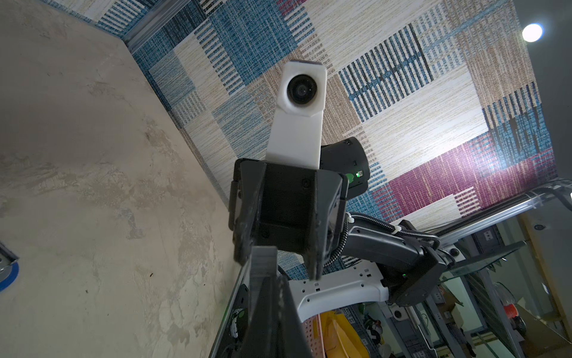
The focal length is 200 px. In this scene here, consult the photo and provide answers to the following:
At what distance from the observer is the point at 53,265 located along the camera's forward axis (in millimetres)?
246

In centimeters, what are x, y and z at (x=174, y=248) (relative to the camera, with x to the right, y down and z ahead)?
(-20.7, 14.6, 41.4)

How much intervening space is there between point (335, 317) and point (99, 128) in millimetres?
882

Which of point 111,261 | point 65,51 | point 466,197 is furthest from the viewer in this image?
point 466,197

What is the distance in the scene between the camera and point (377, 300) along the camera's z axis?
380 millimetres

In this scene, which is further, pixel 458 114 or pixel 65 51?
pixel 458 114

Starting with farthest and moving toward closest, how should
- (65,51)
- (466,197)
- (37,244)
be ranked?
(466,197) > (65,51) > (37,244)

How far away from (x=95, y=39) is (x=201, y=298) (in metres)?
0.624

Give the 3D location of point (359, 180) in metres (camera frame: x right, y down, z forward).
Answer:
(0.103, 0.009, 0.242)

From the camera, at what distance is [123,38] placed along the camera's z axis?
61.8 centimetres

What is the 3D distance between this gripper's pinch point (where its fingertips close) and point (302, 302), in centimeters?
35.5

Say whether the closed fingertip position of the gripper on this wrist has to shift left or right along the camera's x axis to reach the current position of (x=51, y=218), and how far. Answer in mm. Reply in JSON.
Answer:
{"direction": "left", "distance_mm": 293}

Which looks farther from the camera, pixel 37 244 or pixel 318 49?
pixel 318 49

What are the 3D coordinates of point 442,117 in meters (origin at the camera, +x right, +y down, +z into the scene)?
(0.494, -0.153, 0.586)

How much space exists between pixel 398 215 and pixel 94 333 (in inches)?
30.35

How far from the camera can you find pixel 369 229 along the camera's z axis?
0.335 metres

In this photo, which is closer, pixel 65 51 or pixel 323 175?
pixel 323 175

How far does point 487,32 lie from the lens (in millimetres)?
526

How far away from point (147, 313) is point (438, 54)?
0.862 meters

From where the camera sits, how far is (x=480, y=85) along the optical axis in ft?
1.825

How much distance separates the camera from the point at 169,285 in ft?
1.209

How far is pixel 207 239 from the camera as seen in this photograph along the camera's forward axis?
0.517 m

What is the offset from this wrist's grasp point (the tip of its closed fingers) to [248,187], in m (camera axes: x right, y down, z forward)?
(-0.016, -0.042, 0.032)

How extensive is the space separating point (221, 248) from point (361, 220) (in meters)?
0.380

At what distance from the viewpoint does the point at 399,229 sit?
33.3 cm

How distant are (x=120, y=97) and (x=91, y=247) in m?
0.344

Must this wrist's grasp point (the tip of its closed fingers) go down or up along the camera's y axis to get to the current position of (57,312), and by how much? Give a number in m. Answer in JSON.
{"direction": "down", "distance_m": 0.101}
